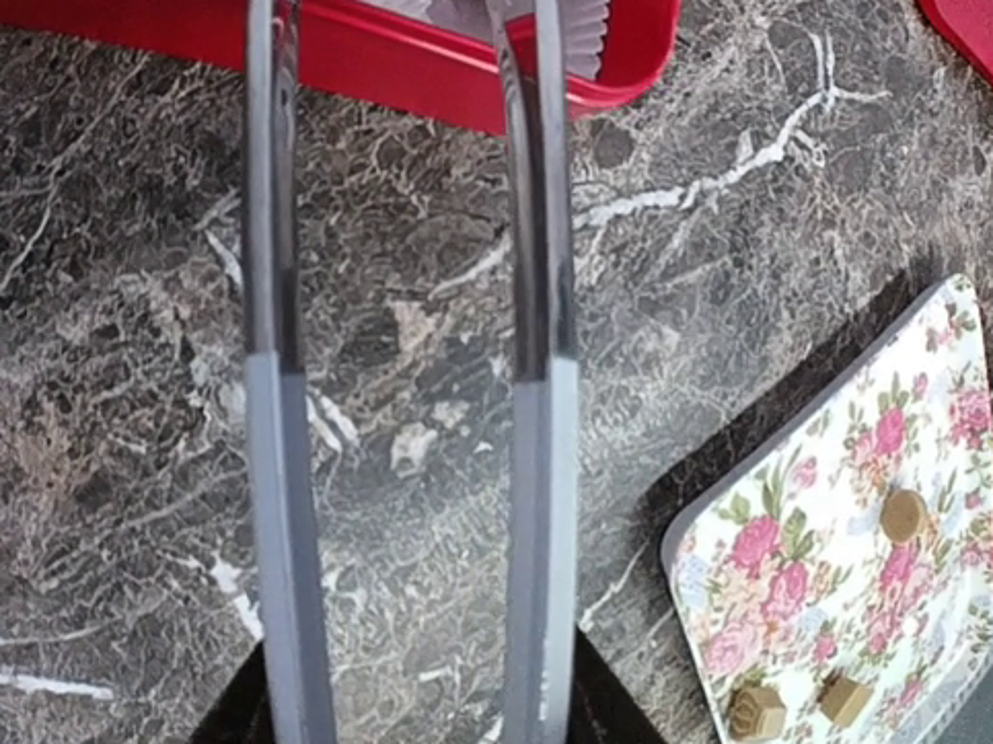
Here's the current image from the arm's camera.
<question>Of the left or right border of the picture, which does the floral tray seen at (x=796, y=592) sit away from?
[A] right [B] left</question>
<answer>[B]</answer>
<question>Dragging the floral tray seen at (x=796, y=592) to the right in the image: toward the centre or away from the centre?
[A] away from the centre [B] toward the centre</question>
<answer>[A]</answer>
